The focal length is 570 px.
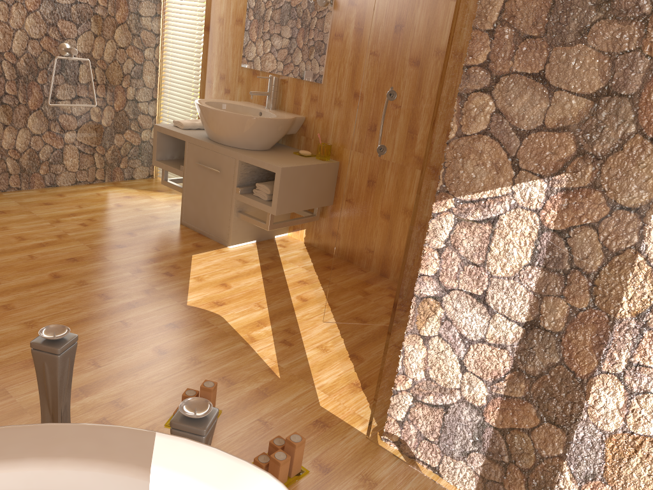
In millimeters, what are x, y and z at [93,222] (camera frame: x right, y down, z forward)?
(-1405, -136, 3408)

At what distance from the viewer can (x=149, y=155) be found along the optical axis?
4405 mm

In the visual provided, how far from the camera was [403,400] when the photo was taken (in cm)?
177

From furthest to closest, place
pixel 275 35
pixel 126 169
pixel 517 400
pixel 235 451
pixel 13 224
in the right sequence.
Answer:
1. pixel 126 169
2. pixel 275 35
3. pixel 13 224
4. pixel 235 451
5. pixel 517 400

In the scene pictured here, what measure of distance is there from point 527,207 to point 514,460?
27.7 inches

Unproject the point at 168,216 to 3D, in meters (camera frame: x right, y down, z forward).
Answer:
(-1.04, -0.19, 3.71)

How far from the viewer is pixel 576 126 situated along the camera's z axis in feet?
4.31

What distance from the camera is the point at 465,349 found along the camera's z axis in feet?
5.25

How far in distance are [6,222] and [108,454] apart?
2.95 m

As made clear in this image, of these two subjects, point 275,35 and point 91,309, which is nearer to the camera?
point 91,309

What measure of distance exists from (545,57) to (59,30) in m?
3.30

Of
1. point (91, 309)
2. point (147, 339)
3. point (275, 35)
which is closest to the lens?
point (147, 339)

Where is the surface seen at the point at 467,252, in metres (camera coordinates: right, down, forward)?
(0.39, 0.02, 1.54)

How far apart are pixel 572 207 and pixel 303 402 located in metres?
1.16

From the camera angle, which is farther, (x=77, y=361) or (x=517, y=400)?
(x=77, y=361)

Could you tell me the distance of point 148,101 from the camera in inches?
167

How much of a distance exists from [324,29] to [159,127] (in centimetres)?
120

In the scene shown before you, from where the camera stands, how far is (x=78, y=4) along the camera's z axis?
11.9 feet

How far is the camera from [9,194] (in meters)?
3.66

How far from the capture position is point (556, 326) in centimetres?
142

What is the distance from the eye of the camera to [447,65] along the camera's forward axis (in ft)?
4.88

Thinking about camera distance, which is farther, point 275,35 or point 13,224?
point 275,35

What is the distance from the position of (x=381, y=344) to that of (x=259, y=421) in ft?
2.59
